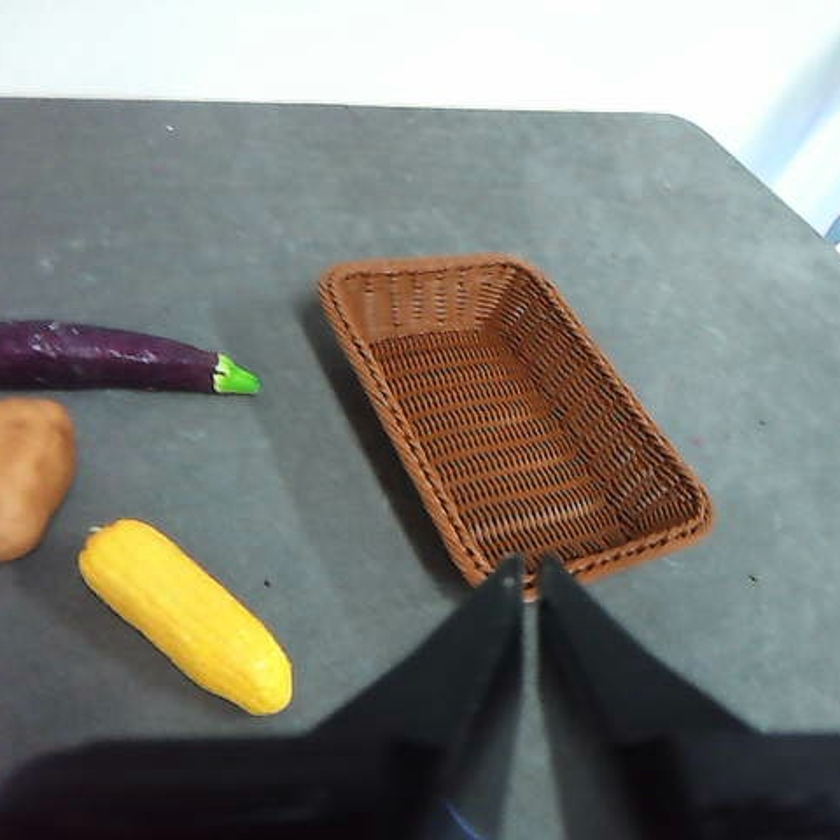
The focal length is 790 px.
Whats the length of the yellow vegetable at (133, 564)
Give it in inches.
Answer: Around 5.2 inches
the eggplant at (4, 354) or the yellow vegetable at (133, 564) nearer to camera
Answer: The yellow vegetable
Work out whether the potato at (16, 441) or the basket at (529, 450) is the more distant one.
Answer: The basket
